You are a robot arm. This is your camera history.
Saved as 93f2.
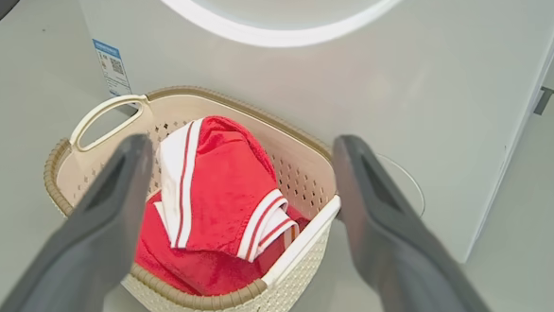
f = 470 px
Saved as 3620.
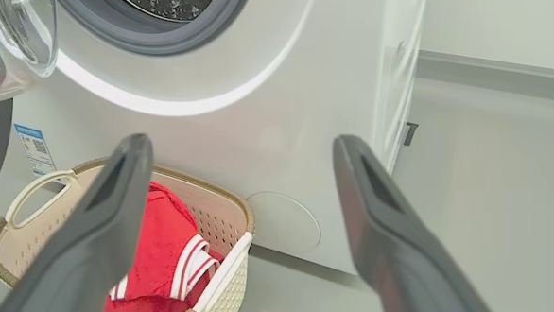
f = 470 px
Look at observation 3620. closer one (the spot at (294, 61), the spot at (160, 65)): spot at (294, 61)
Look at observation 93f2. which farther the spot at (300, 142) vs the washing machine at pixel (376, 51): spot at (300, 142)
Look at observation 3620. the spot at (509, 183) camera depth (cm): 81
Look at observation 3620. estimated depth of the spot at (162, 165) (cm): 62
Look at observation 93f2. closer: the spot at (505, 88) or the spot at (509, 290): spot at (505, 88)
